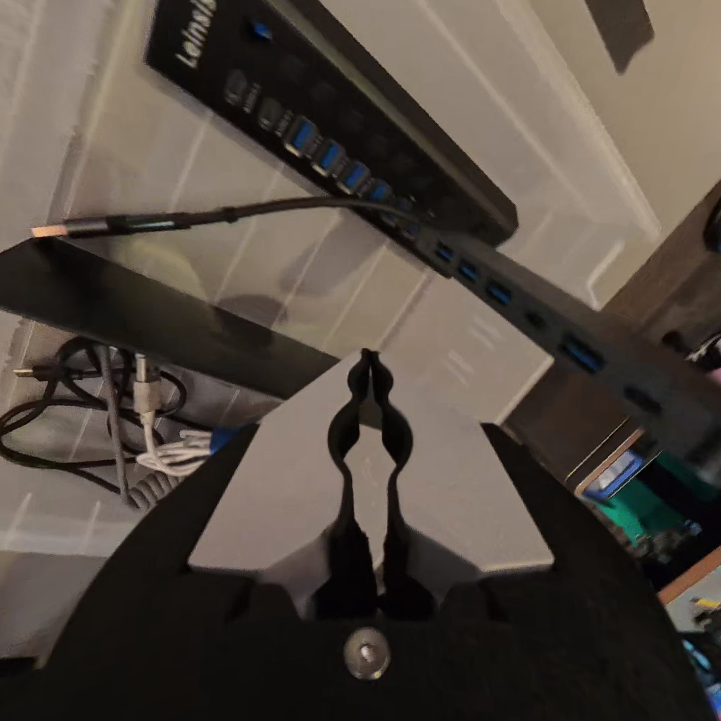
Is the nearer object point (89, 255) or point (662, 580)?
point (89, 255)

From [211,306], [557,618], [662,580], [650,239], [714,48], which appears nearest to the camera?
[557,618]

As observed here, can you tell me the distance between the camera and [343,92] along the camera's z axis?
151 mm

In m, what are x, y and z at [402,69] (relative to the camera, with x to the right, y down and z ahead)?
(0.016, -0.108, 0.152)

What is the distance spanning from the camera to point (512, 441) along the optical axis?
0.286 ft

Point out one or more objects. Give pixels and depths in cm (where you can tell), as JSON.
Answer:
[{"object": "plug", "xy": [69, 230], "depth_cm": 16.8}, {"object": "slim grey hub", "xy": [558, 325], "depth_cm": 10.9}, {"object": "flat black slab", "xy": [118, 311], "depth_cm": 15.3}, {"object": "clear compartment box", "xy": [20, 86]}, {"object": "long black hub", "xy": [363, 100], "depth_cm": 15.3}]

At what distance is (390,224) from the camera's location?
202 millimetres

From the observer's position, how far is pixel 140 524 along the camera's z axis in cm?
7.0

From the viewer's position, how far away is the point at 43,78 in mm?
134

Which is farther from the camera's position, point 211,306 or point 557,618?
point 211,306

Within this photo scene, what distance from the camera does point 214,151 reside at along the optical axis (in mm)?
184

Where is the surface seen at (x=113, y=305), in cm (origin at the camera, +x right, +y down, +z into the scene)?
(-9.6, -2.1, 15.5)

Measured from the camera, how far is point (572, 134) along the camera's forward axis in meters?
0.13

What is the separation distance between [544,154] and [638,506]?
2.16 metres

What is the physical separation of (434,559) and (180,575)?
0.04 metres

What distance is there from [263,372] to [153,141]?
10.9cm

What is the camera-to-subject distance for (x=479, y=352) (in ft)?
0.67

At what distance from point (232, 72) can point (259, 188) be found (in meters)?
0.05
